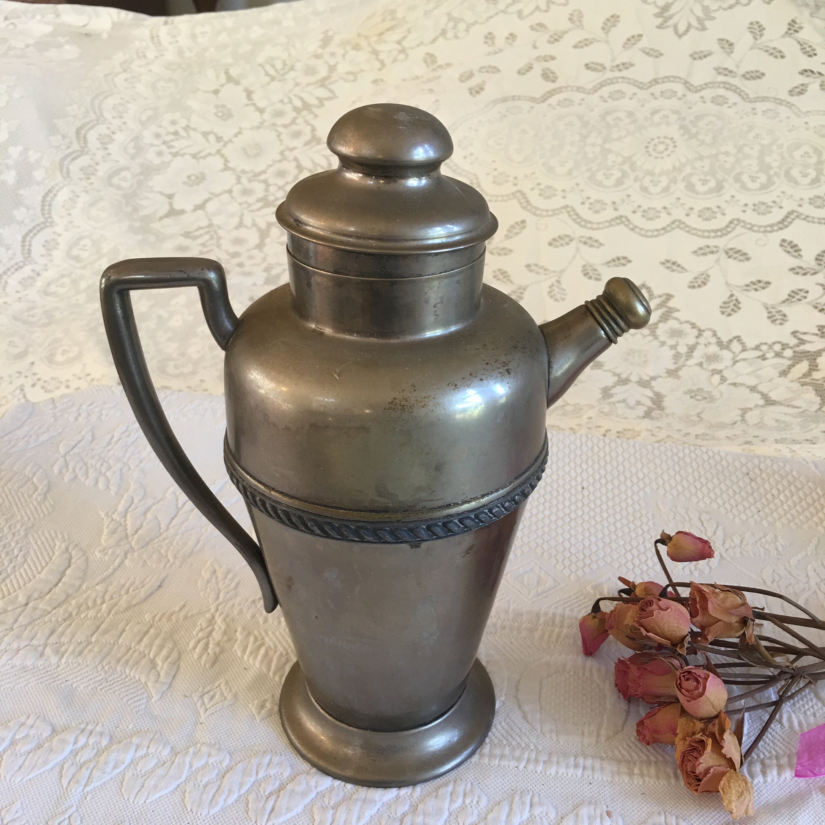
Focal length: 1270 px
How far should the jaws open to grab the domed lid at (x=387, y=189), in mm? 73 mm or so.
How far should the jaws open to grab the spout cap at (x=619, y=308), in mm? 23 mm or so.
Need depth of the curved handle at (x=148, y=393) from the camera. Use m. Depth: 0.549 m.
